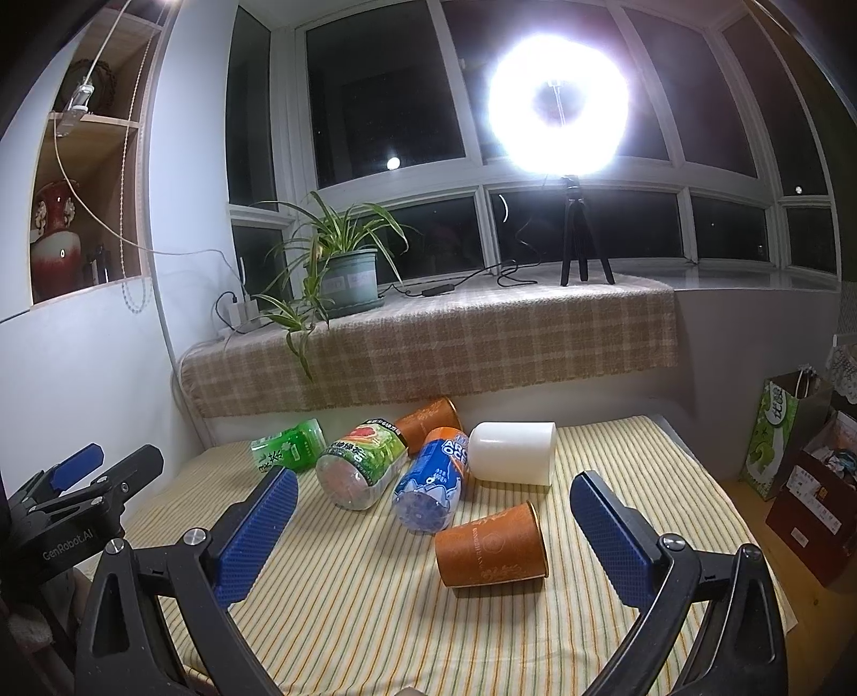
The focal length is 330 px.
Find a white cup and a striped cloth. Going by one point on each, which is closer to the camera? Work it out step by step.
White cup: pixel (507, 453), depth ~ 35.6 cm
Striped cloth: pixel (349, 610), depth ~ 23.5 cm
Comparison: 23.5 < 35.6
Closer: striped cloth
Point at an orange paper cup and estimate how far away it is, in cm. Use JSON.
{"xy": [501, 547], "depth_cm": 22.5}
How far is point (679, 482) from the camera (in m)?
0.296
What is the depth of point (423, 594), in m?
0.249
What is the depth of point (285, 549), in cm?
31.4
